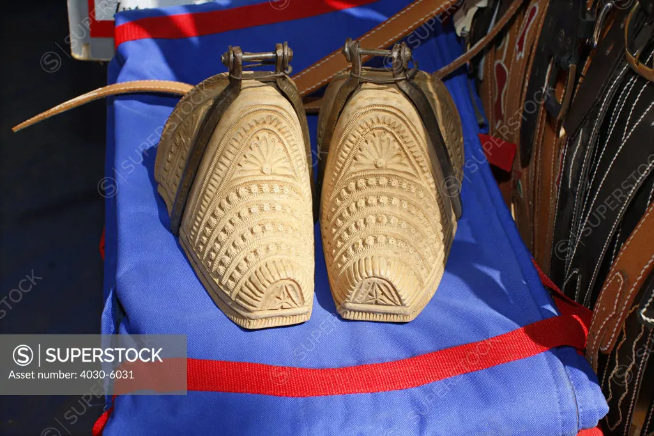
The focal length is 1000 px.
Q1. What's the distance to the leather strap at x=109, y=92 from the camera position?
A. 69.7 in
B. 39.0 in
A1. B.

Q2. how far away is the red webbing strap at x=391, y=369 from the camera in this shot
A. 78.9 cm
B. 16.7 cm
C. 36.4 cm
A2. A.

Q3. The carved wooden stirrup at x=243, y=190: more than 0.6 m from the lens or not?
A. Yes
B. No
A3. A.

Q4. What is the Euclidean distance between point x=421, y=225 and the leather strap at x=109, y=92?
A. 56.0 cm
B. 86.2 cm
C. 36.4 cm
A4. C.

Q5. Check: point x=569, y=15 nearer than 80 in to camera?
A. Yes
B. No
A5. A.

